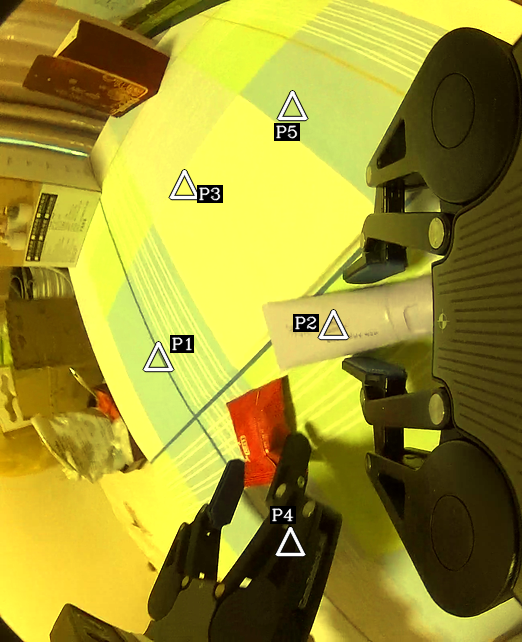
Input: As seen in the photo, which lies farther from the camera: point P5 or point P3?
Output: Point P3.
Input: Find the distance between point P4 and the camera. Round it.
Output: About 10 centimeters.
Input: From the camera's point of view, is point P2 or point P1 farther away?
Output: Point P1.
